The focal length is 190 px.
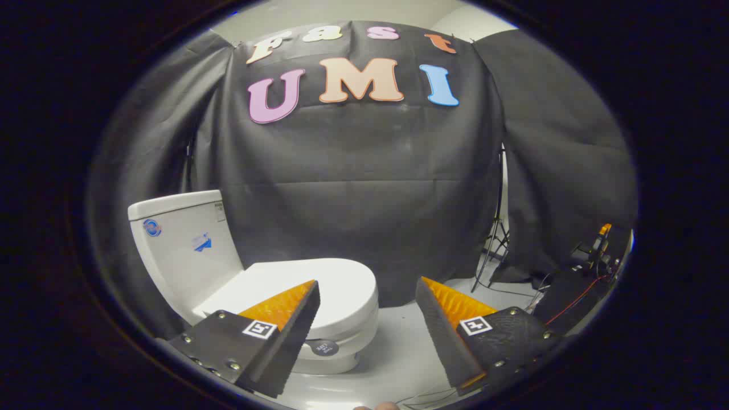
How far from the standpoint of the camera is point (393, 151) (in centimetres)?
70.6

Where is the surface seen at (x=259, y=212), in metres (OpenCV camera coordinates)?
(-0.479, -0.002, 0.720)

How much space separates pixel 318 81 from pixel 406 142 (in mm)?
532

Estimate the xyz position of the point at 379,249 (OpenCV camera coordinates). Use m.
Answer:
(0.042, 0.178, 0.764)

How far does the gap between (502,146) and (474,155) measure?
9.74 inches

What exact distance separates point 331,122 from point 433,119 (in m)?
0.439

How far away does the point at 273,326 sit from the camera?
0.065 metres

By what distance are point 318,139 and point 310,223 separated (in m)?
0.396

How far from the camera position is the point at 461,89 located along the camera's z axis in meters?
0.655

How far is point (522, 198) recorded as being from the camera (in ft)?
2.362

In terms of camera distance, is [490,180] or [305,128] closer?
[305,128]

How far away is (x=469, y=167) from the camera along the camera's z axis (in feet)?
2.357

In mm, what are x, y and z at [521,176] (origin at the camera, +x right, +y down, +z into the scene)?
(781, -213, 705)

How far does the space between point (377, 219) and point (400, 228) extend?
0.103 metres

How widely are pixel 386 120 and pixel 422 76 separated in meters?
0.377

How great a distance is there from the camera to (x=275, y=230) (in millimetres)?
735

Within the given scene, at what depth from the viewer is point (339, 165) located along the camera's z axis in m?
0.704

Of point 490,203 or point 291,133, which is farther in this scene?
point 490,203

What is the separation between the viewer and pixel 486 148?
0.724 metres

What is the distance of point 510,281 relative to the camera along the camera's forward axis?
0.769 metres
